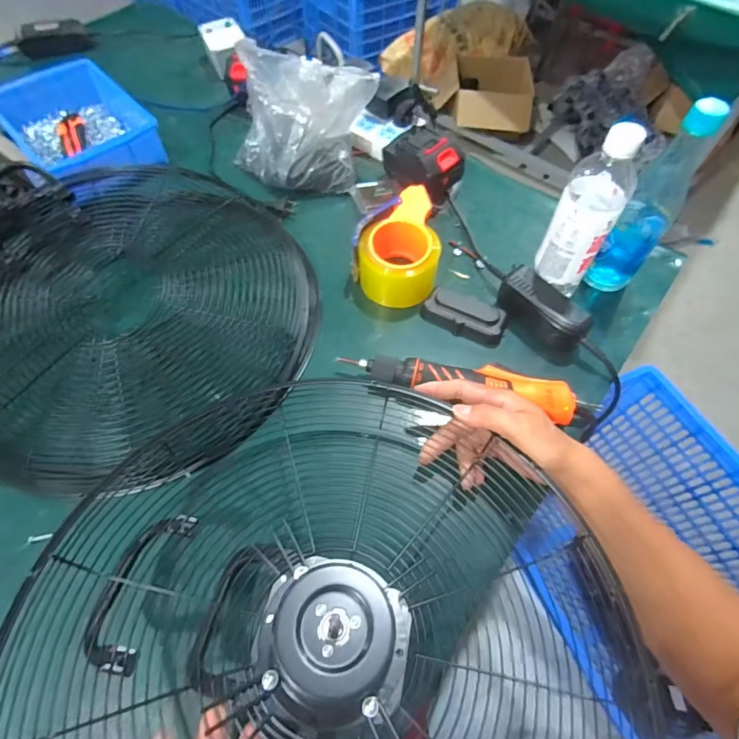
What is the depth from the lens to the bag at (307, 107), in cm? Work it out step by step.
Edge pixels: (304, 55), (304, 193)
Actual size across the line of sight ≈ 20.3 cm
Apparent size = 193 - 55 = 138 px
Focal length ≈ 430 px
Distance = focal length · actual size / apparent size = 430 · 20.3 / 138 = 63.3 cm
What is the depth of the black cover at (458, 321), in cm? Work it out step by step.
Edge pixels: (425, 301), (502, 336)
Actual size across the line of sight ≈ 10.8 cm
Apparent size = √((502 - 425)² + (336 - 301)²) = 85 px
Distance = focal length · actual size / apparent size = 430 · 10.8 / 85 = 54.6 cm
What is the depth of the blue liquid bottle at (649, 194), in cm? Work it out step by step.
Edge pixels: (714, 97), (606, 292)
Actual size across the line of sight ≈ 26.2 cm
Apparent size = √((714 - 606)² + (292 - 97)²) = 223 px
Distance = focal length · actual size / apparent size = 430 · 26.2 / 223 = 50.5 cm
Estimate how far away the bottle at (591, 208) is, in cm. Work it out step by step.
Edge pixels: (638, 123), (546, 282)
Actual size across the line of sight ≈ 20.5 cm
Apparent size = √((638 - 546)² + (282 - 123)²) = 184 px
Distance = focal length · actual size / apparent size = 430 · 20.5 / 184 = 47.9 cm
